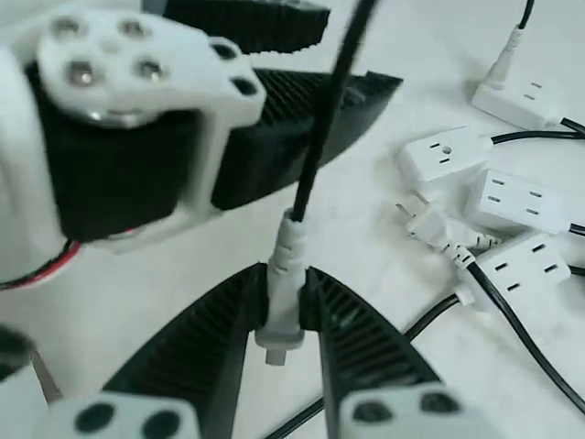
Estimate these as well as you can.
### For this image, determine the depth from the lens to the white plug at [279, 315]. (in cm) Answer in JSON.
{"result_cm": 12.9}

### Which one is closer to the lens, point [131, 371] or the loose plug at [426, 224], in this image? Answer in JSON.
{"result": "point [131, 371]"}

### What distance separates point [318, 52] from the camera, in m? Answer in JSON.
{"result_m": 0.323}

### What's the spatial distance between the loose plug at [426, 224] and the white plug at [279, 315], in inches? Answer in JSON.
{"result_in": 5.4}

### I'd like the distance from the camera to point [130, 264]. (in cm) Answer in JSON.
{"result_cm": 25.7}

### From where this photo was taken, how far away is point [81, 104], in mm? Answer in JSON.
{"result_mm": 73}

